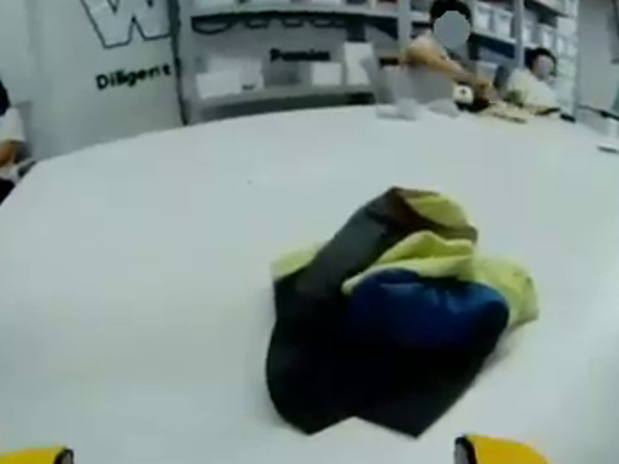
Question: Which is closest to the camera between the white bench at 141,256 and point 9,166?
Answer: The white bench at 141,256.

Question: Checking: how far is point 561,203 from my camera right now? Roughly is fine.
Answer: 53 centimetres.

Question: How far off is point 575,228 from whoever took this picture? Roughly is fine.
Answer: 45 centimetres.

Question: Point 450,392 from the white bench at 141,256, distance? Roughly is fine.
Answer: 33 centimetres.

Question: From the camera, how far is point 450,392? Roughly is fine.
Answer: 23 centimetres.

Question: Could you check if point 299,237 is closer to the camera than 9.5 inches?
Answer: No.

